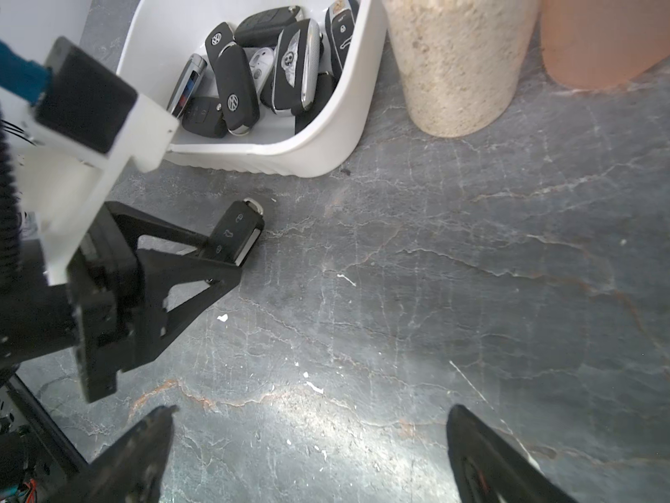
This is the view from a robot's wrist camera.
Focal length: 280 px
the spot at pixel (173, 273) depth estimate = 16 cm
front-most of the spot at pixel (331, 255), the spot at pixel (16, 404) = The spot at pixel (331, 255)
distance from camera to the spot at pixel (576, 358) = 15 cm
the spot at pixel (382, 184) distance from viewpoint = 20 cm
